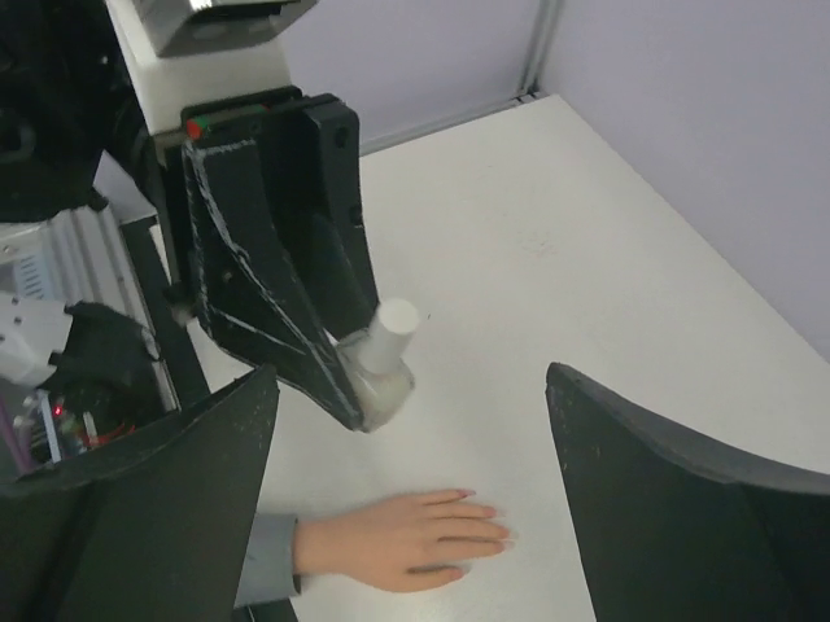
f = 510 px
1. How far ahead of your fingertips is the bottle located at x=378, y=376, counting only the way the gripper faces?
0.027 m
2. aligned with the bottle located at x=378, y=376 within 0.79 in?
no
